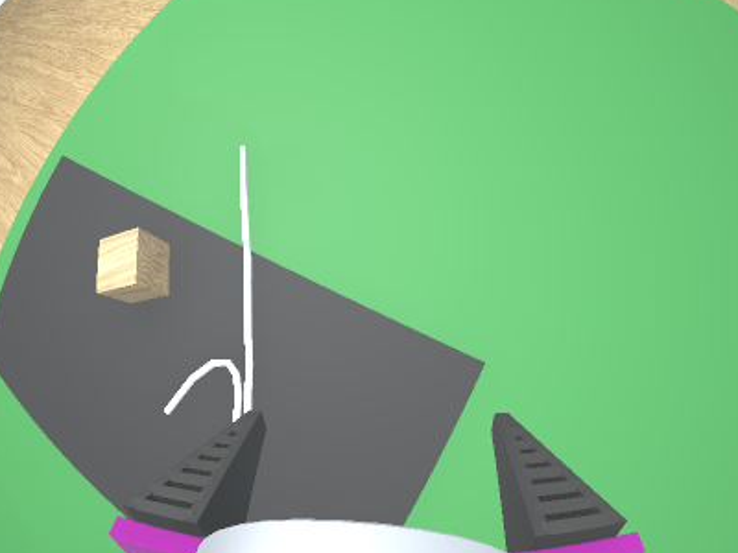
The 3D distance between the cube at (x=133, y=266) and the surface at (x=296, y=200) comes to 4.2 in.
The actual distance between the surface at (x=200, y=72) and the surface at (x=580, y=176) is close to 11.9 in.
The camera is separated from the cube at (x=133, y=266) by 8.3 in.
In this image, the surface at (x=596, y=0) is behind the surface at (x=382, y=305) by roughly 1.5 in.
The camera's distance to the surface at (x=200, y=72) is greater than its distance to the surface at (x=296, y=200) by 1.8 in.
In this image, the depth of the surface at (x=606, y=461) is roughly 7.1 in.
